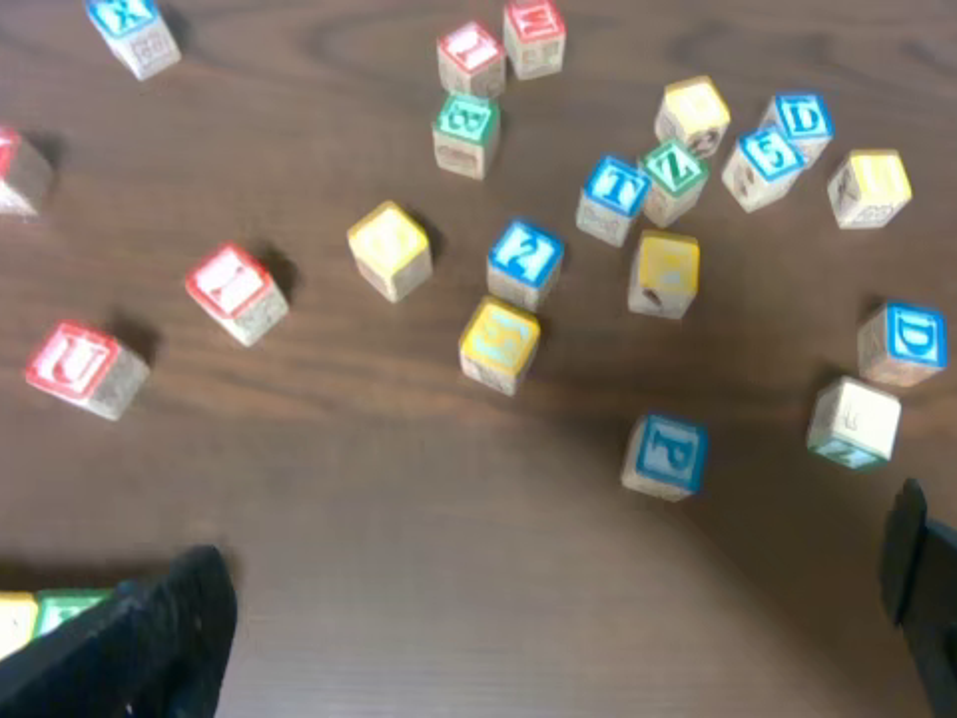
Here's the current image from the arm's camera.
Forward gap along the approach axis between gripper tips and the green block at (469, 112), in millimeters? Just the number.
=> 312
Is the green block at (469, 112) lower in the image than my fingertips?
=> no
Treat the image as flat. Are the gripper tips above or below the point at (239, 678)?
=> above
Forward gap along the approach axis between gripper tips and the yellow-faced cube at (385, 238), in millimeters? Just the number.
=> 250
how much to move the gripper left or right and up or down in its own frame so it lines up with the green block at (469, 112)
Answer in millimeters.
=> left 45; up 45
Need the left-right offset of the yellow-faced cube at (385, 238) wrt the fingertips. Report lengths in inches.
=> left 3.2
